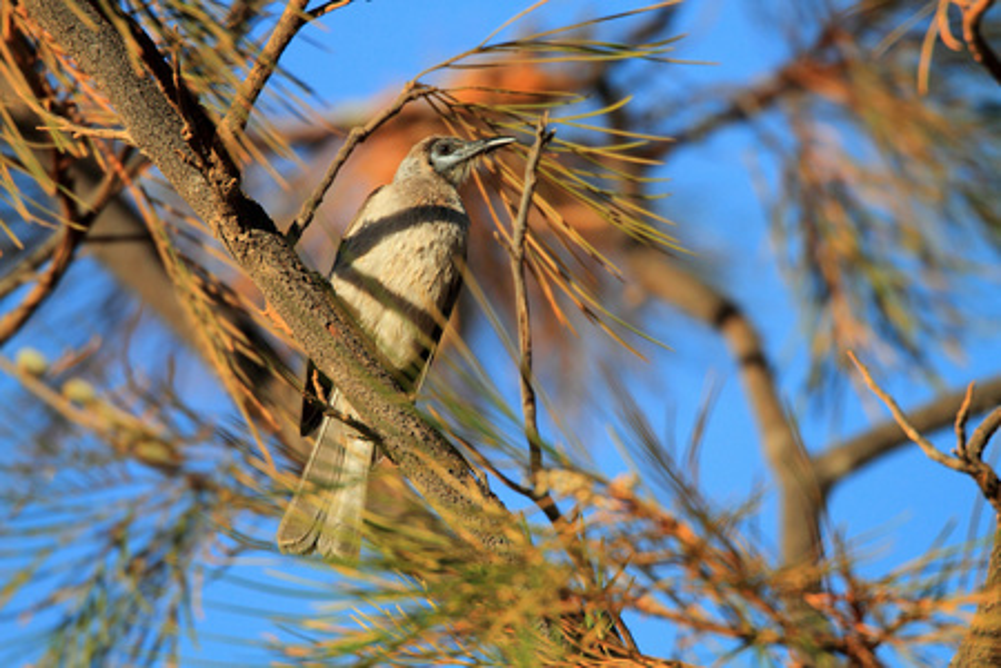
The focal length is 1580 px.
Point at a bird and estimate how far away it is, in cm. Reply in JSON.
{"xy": [399, 323], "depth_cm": 85.0}
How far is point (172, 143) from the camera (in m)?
0.581
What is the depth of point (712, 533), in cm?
50.0
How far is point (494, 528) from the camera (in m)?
0.523
